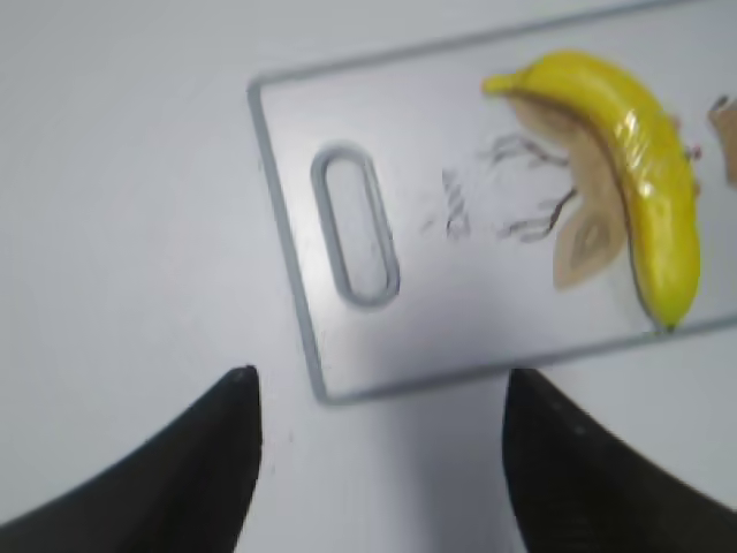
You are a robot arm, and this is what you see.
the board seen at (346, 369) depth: 35.0 centimeters
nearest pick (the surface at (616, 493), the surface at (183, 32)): the surface at (616, 493)
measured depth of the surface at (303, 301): 35.8 centimeters
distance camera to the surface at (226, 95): 38.0 centimeters
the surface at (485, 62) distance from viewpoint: 37.2 centimeters
